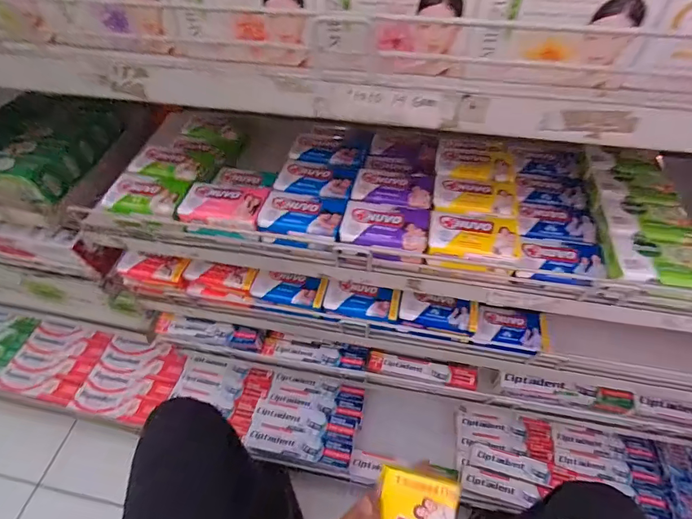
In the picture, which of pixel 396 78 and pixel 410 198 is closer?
pixel 396 78

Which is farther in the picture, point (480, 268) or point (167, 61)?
point (480, 268)

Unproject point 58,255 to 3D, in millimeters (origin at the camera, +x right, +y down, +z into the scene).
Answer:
(-455, -7, 631)

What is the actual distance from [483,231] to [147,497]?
18.25 inches

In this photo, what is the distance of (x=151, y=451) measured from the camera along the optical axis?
1.553 feet

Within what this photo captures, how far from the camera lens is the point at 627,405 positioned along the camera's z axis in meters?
0.578

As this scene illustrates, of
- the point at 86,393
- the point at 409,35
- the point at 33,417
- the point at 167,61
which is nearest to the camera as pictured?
the point at 409,35

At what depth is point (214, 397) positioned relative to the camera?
0.854 metres

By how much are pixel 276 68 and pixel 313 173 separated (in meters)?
0.173

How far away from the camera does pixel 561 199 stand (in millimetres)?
434

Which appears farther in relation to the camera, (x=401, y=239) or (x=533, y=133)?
(x=401, y=239)

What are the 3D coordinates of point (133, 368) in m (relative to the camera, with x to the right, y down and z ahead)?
(-0.477, 0.245, 0.897)

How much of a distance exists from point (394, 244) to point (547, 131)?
0.161m

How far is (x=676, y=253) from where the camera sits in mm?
360

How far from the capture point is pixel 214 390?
0.865 metres

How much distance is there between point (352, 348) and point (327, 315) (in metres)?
0.154

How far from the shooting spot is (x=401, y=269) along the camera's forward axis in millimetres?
410

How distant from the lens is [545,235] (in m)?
0.407

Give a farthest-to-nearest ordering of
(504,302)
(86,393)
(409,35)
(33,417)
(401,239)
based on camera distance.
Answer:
(33,417) → (86,393) → (504,302) → (401,239) → (409,35)

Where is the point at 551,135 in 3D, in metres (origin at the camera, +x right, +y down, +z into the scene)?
(0.134, -0.081, 0.259)

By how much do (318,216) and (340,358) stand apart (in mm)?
311

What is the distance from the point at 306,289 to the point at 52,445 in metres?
1.038

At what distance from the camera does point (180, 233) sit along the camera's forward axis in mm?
428
